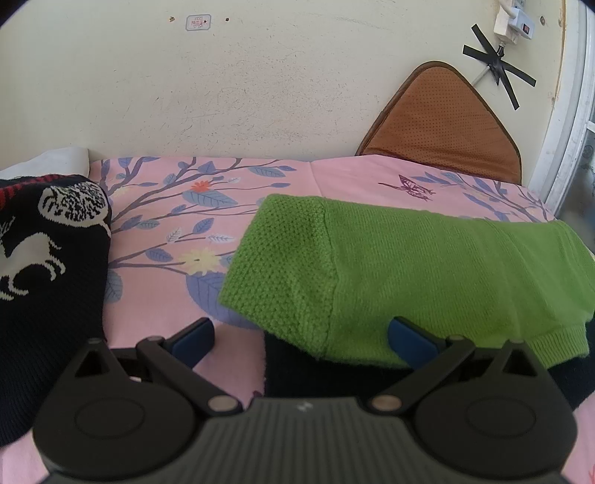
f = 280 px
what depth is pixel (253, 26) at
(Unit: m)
0.271 m from the camera.
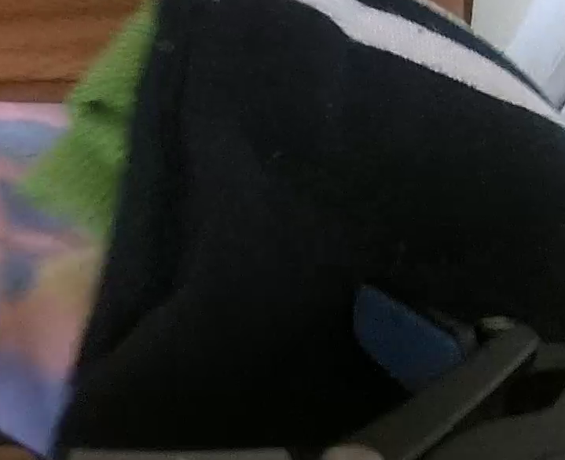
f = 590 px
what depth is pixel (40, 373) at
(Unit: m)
0.150 m from the camera.
